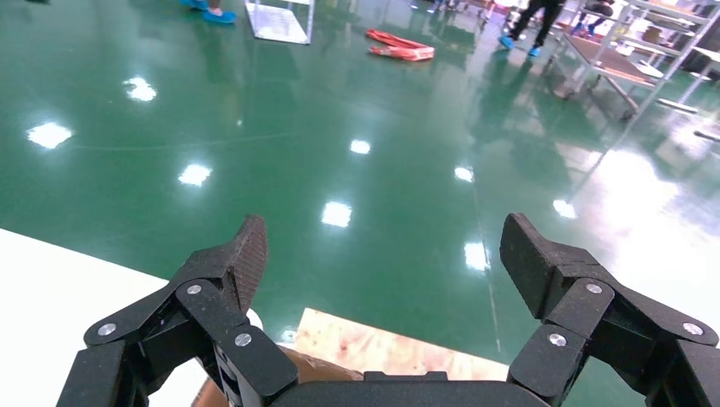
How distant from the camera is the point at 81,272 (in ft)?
1.687

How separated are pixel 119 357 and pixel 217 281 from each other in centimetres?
3.2

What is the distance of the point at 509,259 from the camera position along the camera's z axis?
0.479 feet

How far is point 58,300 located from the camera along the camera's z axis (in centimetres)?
47.9

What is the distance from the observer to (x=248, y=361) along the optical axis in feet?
0.253

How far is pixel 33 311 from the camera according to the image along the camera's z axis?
0.464 m

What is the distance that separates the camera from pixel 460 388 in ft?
0.225

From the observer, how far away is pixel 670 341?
87 mm

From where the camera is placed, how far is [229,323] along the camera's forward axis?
0.088 m

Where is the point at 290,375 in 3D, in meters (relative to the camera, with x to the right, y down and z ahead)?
(-0.014, 0.034, 0.074)

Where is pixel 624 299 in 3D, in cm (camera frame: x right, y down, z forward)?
(7.0, 2.5, 9.8)

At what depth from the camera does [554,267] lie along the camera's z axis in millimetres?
113

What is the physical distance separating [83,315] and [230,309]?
515 millimetres

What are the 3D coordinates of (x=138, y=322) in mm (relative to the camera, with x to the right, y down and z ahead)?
(-55, 28, 90)

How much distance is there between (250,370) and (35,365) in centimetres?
52.0

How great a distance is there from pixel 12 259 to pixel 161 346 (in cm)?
59.5
